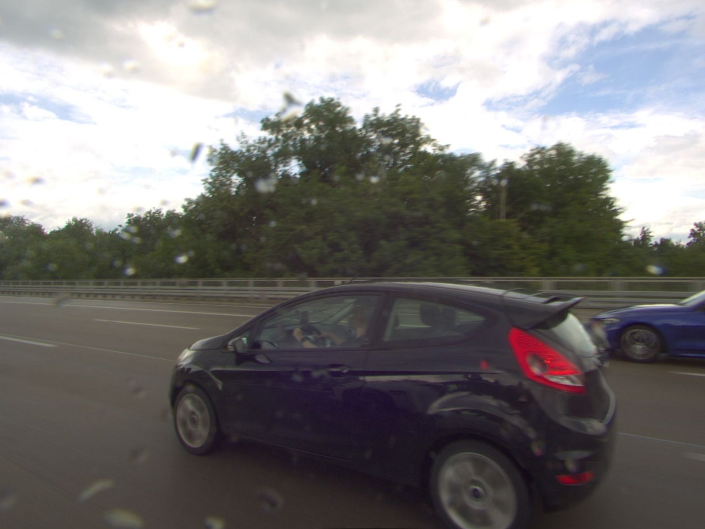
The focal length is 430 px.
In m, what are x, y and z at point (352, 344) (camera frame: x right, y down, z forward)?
(0.00, 0.52, 2.90)

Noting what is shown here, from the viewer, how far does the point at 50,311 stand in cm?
2031

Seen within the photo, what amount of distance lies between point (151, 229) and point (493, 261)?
5992 centimetres

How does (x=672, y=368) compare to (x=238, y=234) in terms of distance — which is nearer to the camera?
(x=672, y=368)

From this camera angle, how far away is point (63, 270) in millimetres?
60372

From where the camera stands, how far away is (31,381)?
6471 mm

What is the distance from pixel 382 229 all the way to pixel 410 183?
462 cm

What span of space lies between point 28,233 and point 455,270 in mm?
78509

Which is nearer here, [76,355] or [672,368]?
[672,368]

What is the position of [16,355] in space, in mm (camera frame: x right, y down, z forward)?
(-6662, 1742, 8888)

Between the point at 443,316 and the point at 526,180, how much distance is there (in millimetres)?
33078

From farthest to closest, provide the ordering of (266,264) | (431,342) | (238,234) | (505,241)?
(238,234) → (266,264) → (505,241) → (431,342)

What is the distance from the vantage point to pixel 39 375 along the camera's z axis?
22.7 ft

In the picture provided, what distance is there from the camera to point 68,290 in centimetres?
3734

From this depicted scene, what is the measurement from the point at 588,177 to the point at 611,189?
2874mm

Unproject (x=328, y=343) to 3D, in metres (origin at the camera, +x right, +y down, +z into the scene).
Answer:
(-0.19, 0.61, 3.51)

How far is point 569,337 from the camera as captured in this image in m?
3.30

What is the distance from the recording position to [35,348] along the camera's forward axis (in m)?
9.67

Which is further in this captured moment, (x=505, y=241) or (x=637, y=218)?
(x=637, y=218)

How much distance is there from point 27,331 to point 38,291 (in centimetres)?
3456

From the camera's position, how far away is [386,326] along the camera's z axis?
9.30 ft

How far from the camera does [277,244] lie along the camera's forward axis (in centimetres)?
2943

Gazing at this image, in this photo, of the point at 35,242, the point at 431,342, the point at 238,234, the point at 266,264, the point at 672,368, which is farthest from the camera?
the point at 35,242
